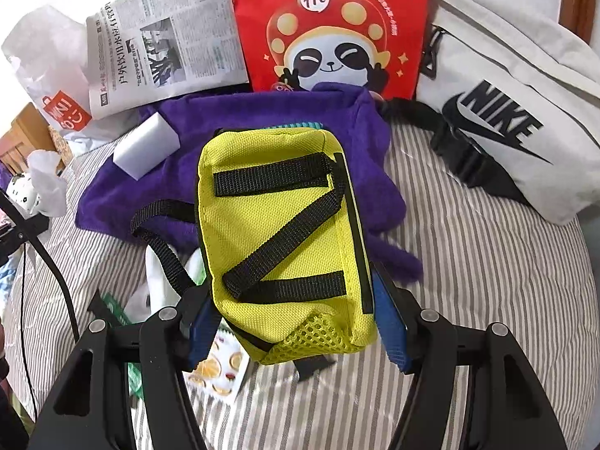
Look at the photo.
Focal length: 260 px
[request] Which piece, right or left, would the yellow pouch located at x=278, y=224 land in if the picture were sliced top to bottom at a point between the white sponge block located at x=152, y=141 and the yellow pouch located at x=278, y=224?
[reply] right
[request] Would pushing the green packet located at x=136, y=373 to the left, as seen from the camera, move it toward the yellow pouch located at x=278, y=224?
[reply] no
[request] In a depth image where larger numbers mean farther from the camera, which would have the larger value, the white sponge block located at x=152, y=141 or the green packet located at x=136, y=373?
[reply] the white sponge block
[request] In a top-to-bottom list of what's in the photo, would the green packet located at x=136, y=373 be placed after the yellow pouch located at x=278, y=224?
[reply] yes
